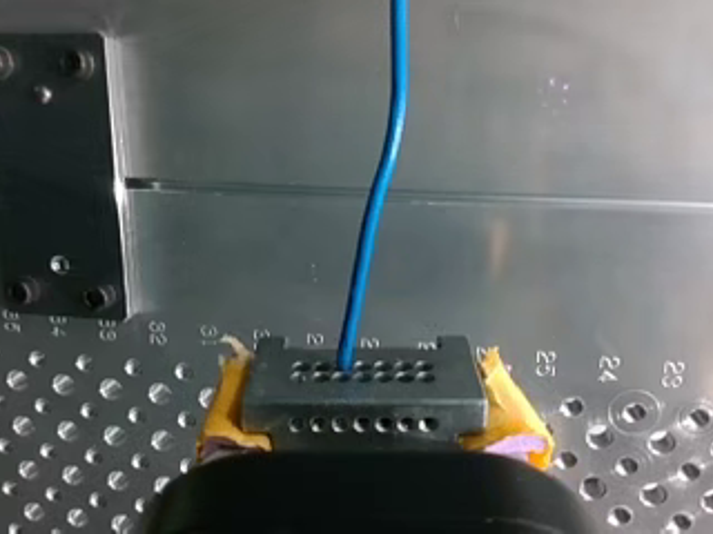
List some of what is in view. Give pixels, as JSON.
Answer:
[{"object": "blue cable", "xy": [373, 223]}]

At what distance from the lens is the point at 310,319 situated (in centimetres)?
23.7

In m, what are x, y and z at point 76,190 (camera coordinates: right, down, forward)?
(-0.098, -0.027, 0.235)

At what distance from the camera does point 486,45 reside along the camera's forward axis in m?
0.205

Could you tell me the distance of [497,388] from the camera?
0.114 metres

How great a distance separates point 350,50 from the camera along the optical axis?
212 millimetres

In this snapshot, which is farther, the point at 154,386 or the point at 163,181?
the point at 154,386

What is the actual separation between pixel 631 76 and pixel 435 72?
5.7cm

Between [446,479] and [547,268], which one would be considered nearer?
[446,479]

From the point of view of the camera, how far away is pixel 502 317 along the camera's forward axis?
0.225 m

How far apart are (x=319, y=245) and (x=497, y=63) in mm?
81

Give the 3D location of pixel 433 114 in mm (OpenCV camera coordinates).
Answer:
(24, -48, 213)

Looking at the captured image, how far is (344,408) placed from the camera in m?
0.104

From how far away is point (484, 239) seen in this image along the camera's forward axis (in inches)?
8.64

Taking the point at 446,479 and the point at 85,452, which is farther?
the point at 85,452

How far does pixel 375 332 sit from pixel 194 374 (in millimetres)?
71

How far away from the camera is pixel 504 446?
0.104 m

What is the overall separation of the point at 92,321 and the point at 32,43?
0.099 m
